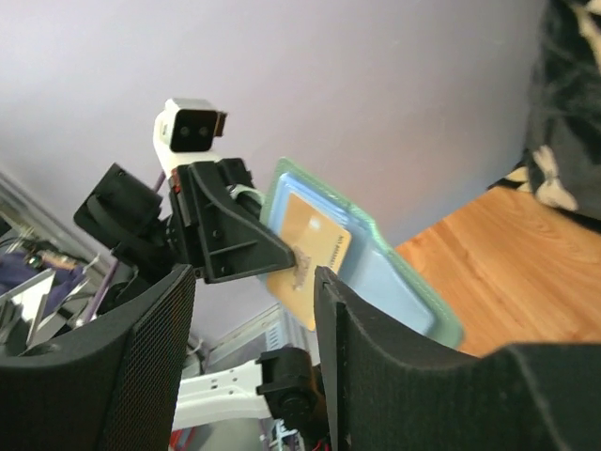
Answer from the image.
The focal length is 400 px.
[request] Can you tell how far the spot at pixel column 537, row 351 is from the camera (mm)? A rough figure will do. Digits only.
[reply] 35
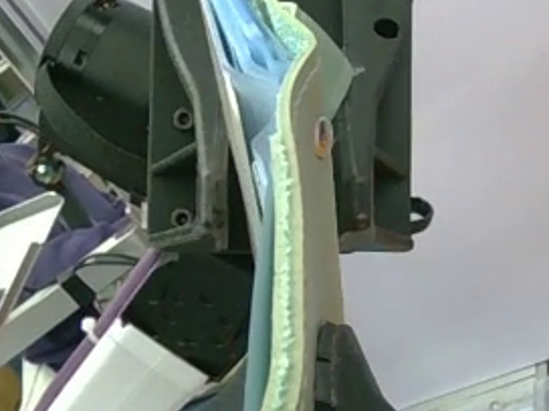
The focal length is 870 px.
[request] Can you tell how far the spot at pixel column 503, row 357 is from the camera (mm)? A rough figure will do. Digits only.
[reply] 791
